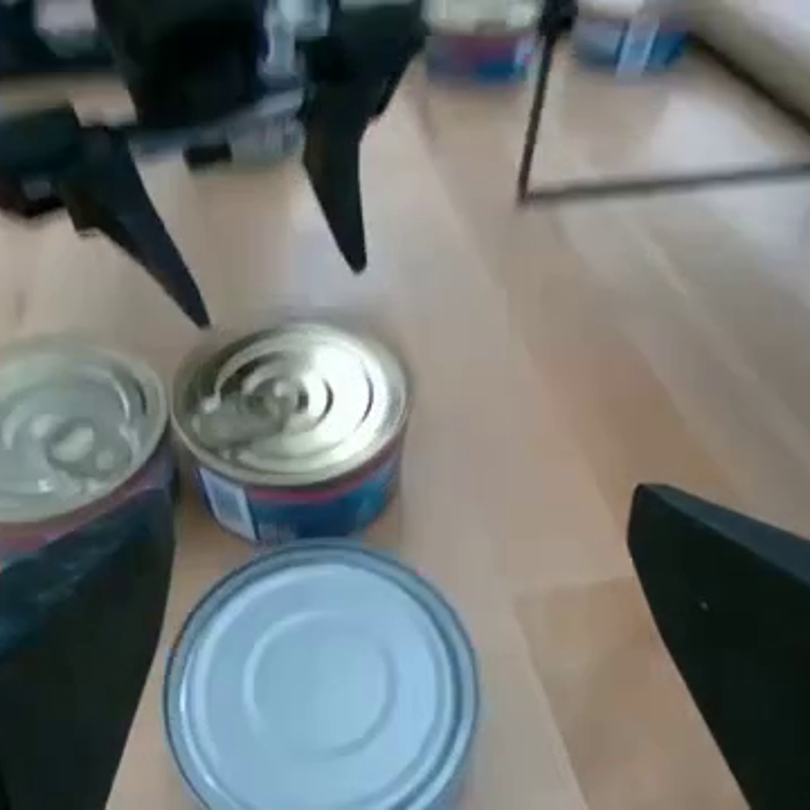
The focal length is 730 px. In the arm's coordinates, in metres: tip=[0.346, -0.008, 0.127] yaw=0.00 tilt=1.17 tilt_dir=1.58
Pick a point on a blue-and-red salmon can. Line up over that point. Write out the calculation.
Blue-and-red salmon can: at (43, 446)
Going straight down, the gripper lands at: (375, 790)
Offset right in the image ≈ -0.112 m
Offset up in the image ≈ 0.111 m
Image right, in the arm's axes = (cos(yaw), sin(yaw)) = (cos(0.00), sin(0.00)) = (1.000, 0.000)
Image up, in the arm's axes = (-sin(yaw), cos(yaw)) = (0.000, 1.000)
Move = offset right · image right + offset up · image up = -0.112 · (1.000, 0.000) + 0.111 · (0.000, 1.000) = (-0.112, 0.111) m
New position = tip + move = (0.346, -0.008) + (-0.112, 0.111) = (0.234, 0.103) m
Distance to move = √((-0.112)² + 0.111²) = 0.158 m
Already lined up (within 0.02 m)? 0.158 ≥ 0.02, so no
